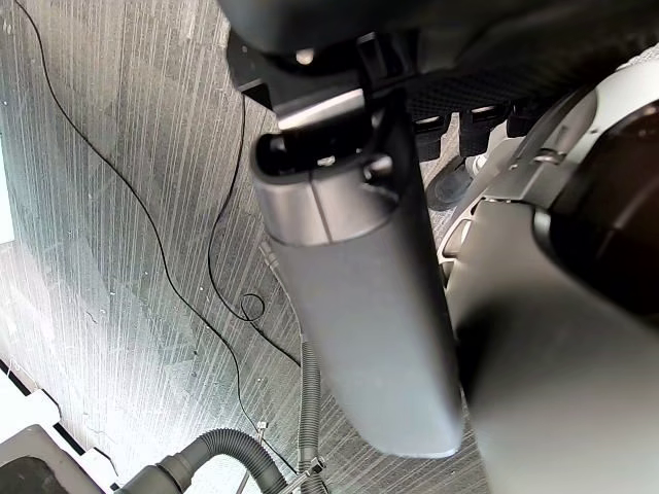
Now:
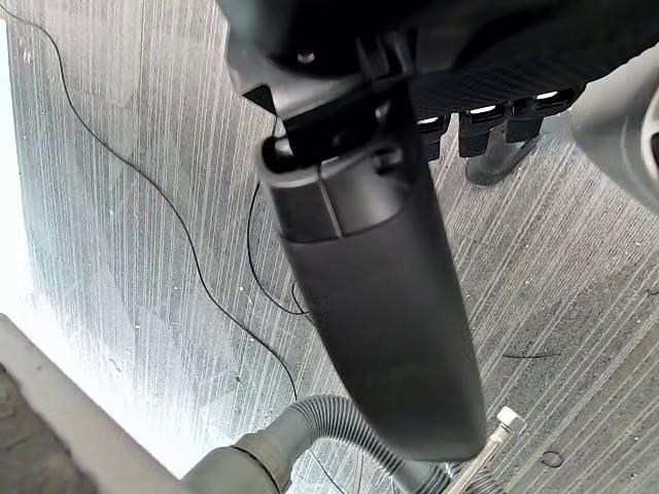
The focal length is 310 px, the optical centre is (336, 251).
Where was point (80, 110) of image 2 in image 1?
[61, 99]
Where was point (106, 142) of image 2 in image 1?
[86, 136]
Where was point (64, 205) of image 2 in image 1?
[46, 178]
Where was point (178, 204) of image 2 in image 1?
[151, 209]
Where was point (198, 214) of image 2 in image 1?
[167, 222]
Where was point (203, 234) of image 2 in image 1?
[171, 238]
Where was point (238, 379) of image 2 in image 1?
[195, 352]
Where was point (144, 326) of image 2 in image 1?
[118, 295]
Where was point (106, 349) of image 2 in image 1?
[83, 303]
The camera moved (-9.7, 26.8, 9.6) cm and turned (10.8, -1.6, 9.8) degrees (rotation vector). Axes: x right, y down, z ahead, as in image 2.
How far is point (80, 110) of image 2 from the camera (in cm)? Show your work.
Match in image 1: (61, 99)
Lens distortion: small
With the camera's turn undone = (61, 99) rotated by (-10.8, 1.6, -9.8) degrees = (75, 212)
Parallax in y = 212 - 110 = 102 px
Pixels from centre = 212 - 251 = -39 px
Depth = (focal length · move down - pixels from centre · move ahead) / parallax = (310 · 26.8 - (-39) · 9.6) / 102 = (8308 - (-374.4)) / 102 = 8682.4 / 102 = 85.1 cm
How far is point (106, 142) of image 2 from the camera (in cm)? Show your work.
Match in image 1: (86, 136)
Lens distortion: small
With the camera's turn undone = (86, 136) rotated by (-10.8, 1.6, -9.8) degrees = (99, 240)
Parallax in y = 240 - 142 = 98 px
Pixels from centre = 240 - 251 = -11 px
Depth = (focal length · move down - pixels from centre · move ahead) / parallax = (310 · 26.8 - (-11) · 9.6) / 98 = (8308 - (-105.6)) / 98 = 8413.6 / 98 = 85.9 cm
